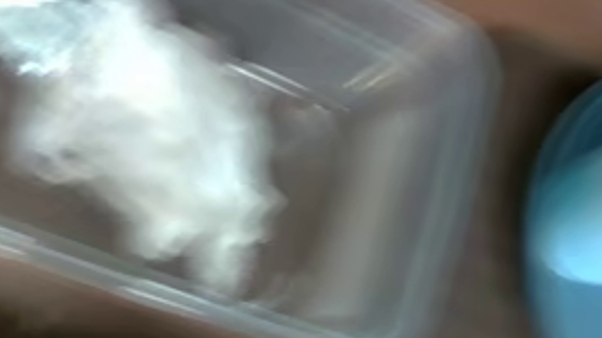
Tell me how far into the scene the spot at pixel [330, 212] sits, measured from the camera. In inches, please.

13.3 inches

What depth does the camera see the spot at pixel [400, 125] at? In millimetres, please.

296 millimetres

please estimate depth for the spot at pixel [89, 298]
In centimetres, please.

30.1 centimetres

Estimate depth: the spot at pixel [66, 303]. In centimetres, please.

29.7 centimetres

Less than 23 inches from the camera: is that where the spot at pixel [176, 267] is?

Yep

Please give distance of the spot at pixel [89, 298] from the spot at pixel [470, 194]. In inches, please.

7.6 inches

